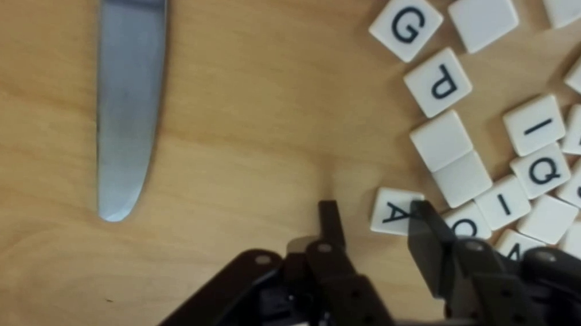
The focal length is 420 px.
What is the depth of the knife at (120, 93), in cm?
14.6
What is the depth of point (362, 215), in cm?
17.3
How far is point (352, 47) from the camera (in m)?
0.148
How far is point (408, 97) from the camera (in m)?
0.155
